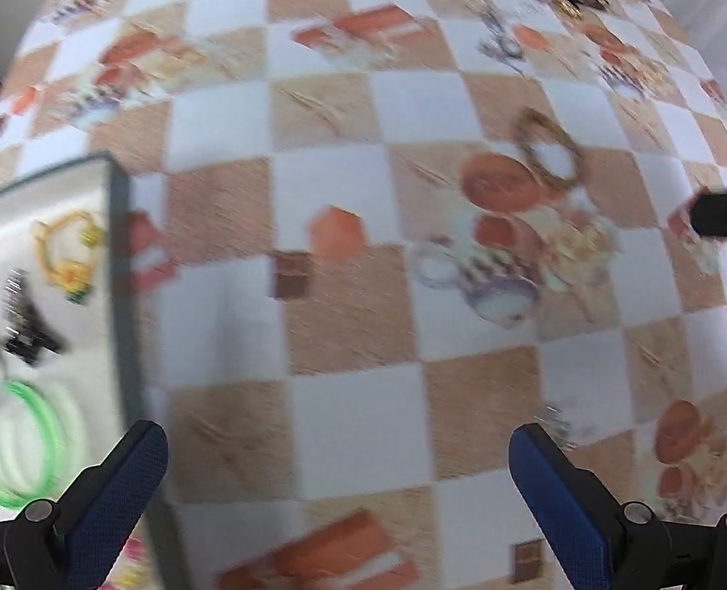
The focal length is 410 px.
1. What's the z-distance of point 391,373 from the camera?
about 20.1 cm
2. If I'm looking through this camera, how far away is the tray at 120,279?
about 18.2 cm
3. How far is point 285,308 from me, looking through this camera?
about 20.5 cm
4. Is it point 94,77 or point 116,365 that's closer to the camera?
point 116,365
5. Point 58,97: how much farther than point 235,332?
about 3.1 cm
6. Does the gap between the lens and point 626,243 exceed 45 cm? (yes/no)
no
